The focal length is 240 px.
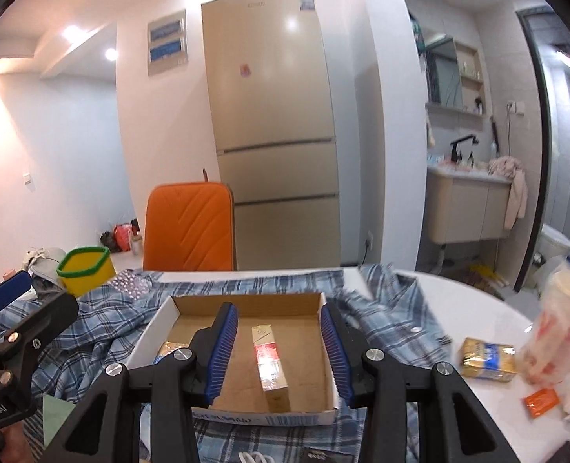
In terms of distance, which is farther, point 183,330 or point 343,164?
point 343,164

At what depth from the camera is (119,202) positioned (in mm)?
2750

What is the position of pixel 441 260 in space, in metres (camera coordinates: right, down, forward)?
(1.228, 0.211, 1.592)

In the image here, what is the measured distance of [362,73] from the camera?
3.641 ft

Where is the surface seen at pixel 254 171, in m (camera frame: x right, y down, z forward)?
(-0.130, -0.261, 1.025)

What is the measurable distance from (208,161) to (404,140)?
1.191 m

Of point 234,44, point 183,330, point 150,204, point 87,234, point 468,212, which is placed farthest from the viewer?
point 87,234

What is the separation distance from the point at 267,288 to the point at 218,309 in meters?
0.101

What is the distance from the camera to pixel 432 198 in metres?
1.175

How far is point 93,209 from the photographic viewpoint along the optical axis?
2301 mm

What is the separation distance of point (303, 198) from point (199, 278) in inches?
27.04

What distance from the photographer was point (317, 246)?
1144 mm

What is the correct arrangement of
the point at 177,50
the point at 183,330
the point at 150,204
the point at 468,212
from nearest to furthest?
1. the point at 183,330
2. the point at 150,204
3. the point at 468,212
4. the point at 177,50

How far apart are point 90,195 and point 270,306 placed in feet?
10.121

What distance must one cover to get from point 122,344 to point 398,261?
1.318 meters

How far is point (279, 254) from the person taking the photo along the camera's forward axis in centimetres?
116.9

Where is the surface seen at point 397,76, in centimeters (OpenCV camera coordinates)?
(53.7, -75.2, 88.7)

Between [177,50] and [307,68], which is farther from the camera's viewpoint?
[177,50]

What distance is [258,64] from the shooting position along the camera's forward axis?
2.761 feet

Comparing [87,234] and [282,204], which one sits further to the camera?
[87,234]

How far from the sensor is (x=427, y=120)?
99.2 cm

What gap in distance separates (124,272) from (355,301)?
0.470 m

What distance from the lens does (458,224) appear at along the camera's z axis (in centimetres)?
114.1
